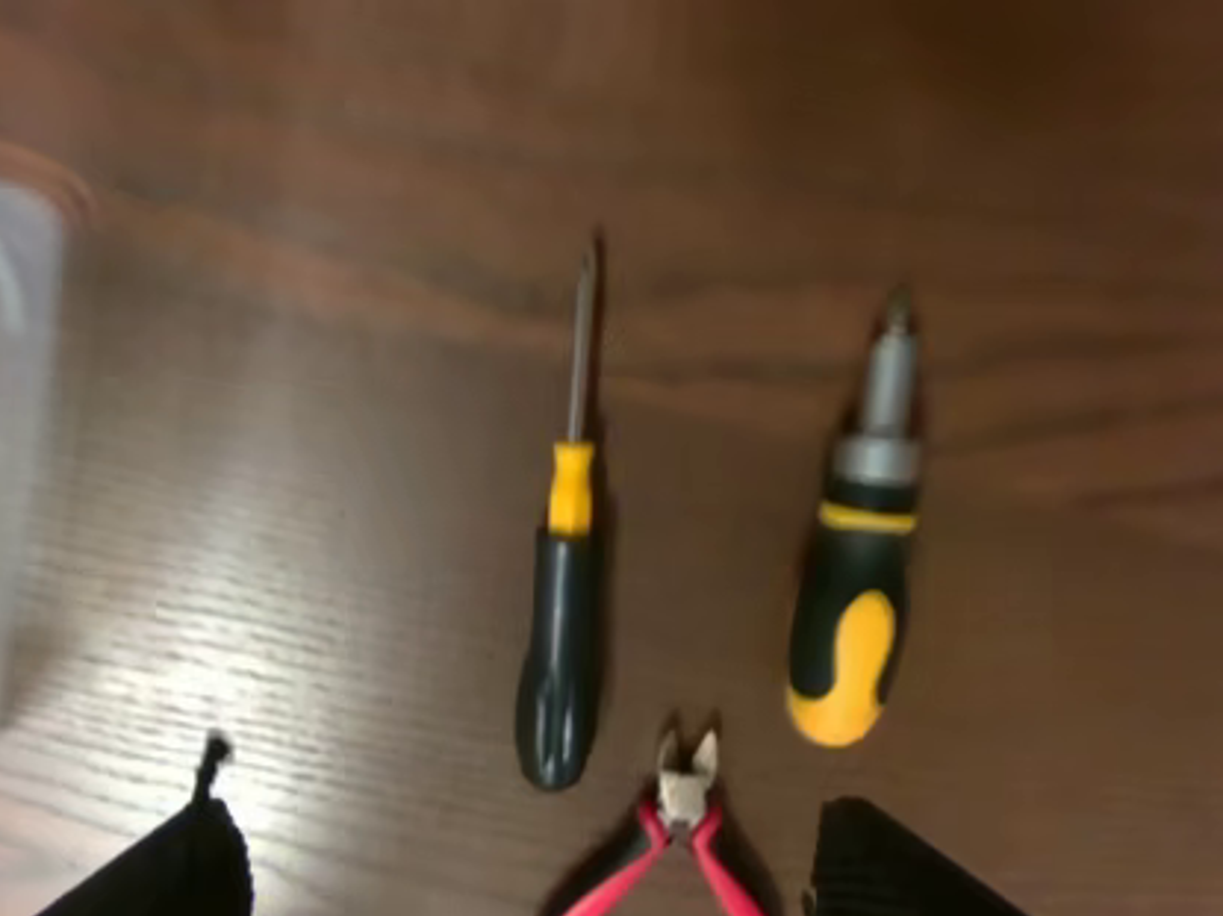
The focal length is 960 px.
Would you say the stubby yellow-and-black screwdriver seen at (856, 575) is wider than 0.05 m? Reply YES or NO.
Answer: NO.
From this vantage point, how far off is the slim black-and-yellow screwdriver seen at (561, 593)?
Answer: 0.257 m.
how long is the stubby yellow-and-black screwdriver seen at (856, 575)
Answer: 0.123 m.
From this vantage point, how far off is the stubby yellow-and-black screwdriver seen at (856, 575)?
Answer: 0.248 m.
